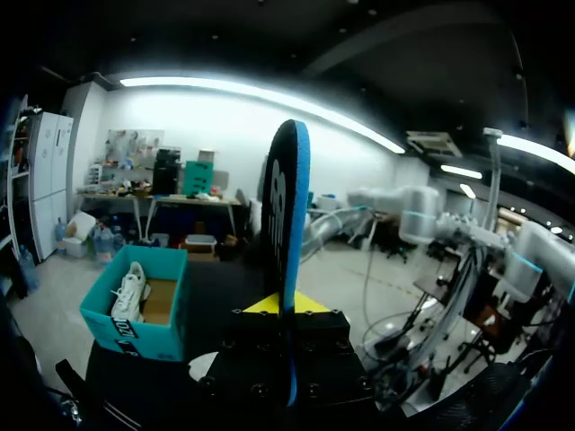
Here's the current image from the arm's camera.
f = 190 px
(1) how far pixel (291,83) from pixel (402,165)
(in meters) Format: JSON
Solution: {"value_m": 3.60}
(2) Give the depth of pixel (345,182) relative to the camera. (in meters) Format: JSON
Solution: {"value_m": 3.80}
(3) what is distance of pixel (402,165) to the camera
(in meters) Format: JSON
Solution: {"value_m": 4.30}
